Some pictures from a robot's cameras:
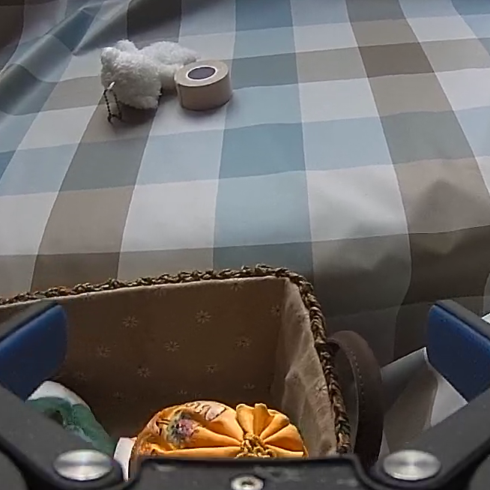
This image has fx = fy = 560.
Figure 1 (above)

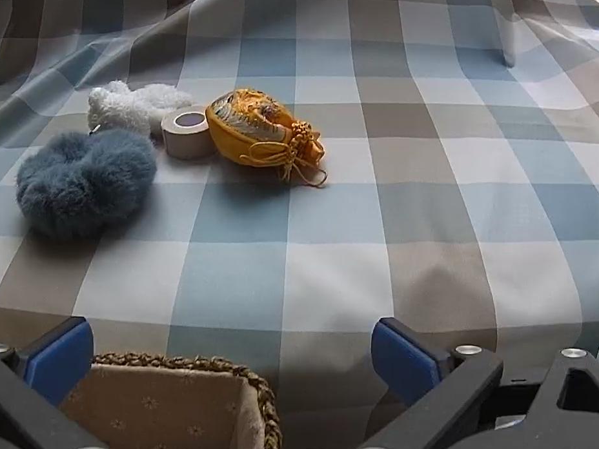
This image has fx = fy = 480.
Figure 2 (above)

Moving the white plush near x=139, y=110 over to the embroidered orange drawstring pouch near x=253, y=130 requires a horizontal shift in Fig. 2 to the right.
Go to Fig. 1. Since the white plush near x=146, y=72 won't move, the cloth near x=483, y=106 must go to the left in the image to meet it.
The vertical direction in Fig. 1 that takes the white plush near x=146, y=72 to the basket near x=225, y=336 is down.
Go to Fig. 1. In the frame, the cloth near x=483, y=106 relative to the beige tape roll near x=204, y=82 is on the right.
